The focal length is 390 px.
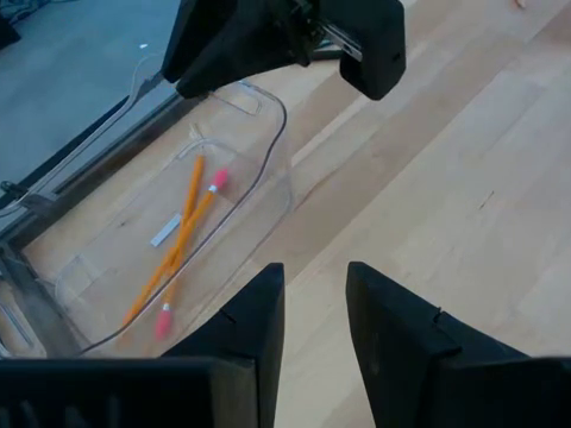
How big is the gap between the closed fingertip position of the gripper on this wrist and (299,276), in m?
0.23

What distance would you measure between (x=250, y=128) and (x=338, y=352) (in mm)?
254

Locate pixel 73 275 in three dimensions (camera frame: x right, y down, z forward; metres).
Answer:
(-0.213, 0.061, 0.379)

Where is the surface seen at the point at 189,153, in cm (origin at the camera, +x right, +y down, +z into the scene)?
(-10.7, -6.7, 42.8)

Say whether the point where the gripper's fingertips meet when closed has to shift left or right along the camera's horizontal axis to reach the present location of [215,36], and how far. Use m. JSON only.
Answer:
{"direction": "left", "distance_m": 0.051}

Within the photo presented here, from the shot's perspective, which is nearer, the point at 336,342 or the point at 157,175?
the point at 336,342

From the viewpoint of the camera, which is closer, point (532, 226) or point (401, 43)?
point (401, 43)

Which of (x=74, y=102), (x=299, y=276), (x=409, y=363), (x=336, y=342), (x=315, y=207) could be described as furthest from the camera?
(x=74, y=102)

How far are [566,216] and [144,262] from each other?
374 mm

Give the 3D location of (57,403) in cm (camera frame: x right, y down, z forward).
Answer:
(-2.1, 1.8, 3.5)

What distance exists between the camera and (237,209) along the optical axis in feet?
1.25

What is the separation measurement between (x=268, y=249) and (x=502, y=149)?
0.23 metres

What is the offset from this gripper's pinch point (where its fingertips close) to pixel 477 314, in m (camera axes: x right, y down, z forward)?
(0.138, 0.056, 0.184)

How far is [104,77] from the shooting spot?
2.12 m

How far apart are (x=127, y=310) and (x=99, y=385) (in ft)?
1.14

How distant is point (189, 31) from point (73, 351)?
286 mm

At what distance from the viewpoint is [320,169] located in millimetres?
385

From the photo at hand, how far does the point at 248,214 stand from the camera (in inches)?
14.75

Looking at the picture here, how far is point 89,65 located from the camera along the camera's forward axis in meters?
2.20

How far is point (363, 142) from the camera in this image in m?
0.39

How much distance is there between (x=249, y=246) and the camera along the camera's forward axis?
14.08 inches

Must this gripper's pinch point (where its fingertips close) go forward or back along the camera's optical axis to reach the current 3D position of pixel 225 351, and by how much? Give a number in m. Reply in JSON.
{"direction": "back", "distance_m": 0.050}

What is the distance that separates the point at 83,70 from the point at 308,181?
2296 mm

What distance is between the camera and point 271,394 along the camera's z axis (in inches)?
3.22

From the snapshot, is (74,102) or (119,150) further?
(74,102)

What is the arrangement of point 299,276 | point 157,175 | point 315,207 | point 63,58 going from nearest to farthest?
point 299,276
point 315,207
point 157,175
point 63,58

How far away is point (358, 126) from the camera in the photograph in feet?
1.32
